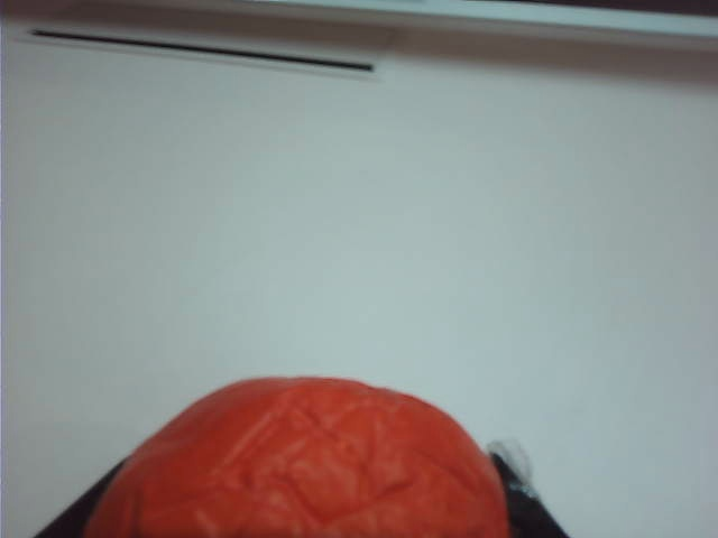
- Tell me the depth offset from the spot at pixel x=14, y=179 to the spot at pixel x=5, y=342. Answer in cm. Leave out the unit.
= -9.7
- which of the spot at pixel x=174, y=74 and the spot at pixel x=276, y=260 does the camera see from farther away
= spot at pixel x=174, y=74
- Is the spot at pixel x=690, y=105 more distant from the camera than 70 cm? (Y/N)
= N.
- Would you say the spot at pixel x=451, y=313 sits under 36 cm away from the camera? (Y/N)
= Y.
